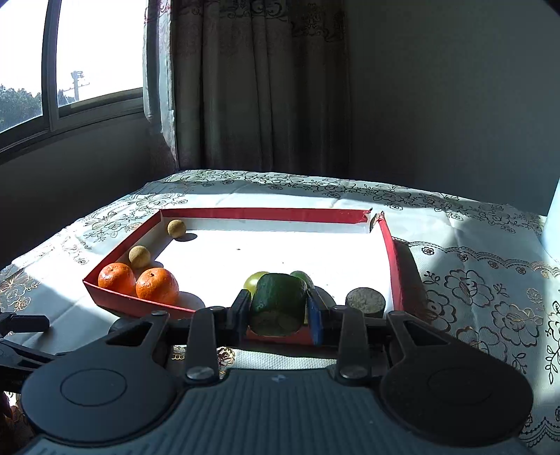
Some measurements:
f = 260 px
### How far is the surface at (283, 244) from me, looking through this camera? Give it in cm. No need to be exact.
The surface at (283, 244) appears at a camera distance of 33 centimetres.

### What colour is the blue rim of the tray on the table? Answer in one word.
Red

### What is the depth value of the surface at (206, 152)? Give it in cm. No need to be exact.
The distance between the lens and the surface at (206, 152) is 77 centimetres.

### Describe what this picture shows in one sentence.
A black gripper holds a glossy dark green object in front of a white tray with a red rim, which holds several round items on a table covered with a patterned cloth, with a curtain and a window behind.

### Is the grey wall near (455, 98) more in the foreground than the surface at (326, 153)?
Yes.

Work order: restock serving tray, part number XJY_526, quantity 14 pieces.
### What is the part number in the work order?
The part number is XJY_526.

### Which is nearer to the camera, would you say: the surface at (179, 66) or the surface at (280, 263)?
From the camera's viewpoint, the closer of the surface at (179, 66) and the surface at (280, 263) is the surface at (280, 263).

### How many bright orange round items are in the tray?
There are two bright orange round items in the tray.

